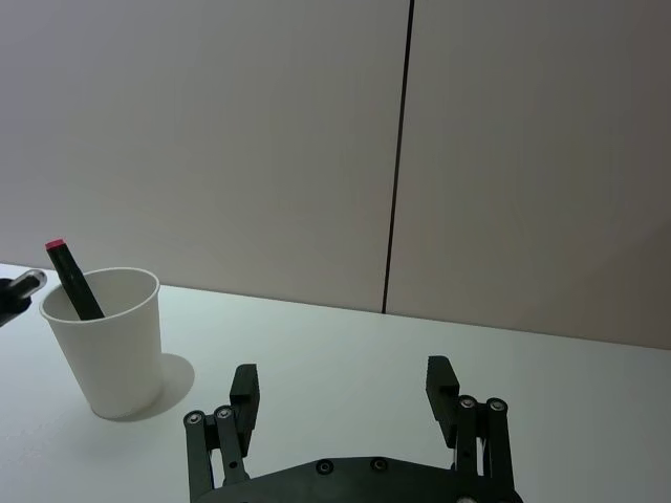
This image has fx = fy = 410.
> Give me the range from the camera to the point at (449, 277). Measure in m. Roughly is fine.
0.49 m
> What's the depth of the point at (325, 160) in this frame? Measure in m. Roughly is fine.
0.46 m
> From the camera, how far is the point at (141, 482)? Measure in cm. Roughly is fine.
31 cm
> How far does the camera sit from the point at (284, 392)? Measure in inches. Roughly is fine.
16 in
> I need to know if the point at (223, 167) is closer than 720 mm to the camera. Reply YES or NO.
YES
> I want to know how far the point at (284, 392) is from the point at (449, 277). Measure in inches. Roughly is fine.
9 in
